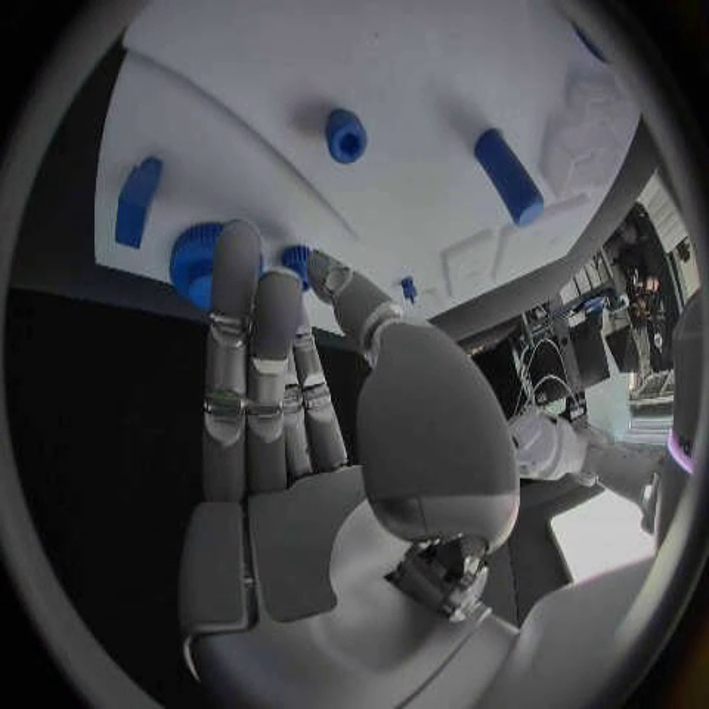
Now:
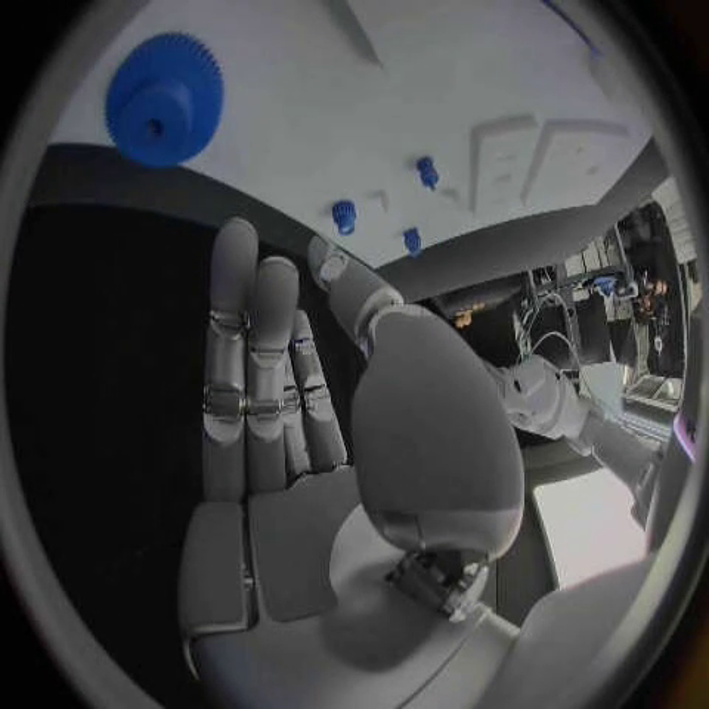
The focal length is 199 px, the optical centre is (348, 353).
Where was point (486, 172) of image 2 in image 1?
[457, 275]
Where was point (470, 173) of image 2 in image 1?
[444, 276]
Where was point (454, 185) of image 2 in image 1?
[432, 286]
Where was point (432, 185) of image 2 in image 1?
[412, 298]
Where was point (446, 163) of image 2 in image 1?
[423, 272]
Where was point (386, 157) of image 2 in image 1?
[376, 283]
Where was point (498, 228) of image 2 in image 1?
[478, 298]
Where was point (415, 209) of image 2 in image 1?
[403, 306]
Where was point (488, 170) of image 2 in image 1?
[458, 274]
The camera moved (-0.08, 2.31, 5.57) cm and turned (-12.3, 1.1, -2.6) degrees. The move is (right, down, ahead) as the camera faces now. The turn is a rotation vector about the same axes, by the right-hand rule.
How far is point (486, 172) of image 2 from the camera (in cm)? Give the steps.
Same point in image 1: (457, 275)
Lens distortion: too large to triangulate
Estimated depth ≈ 11.8 cm
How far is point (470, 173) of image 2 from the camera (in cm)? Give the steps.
Same point in image 1: (444, 276)
Lens distortion: too large to triangulate
Estimated depth ≈ 13.0 cm
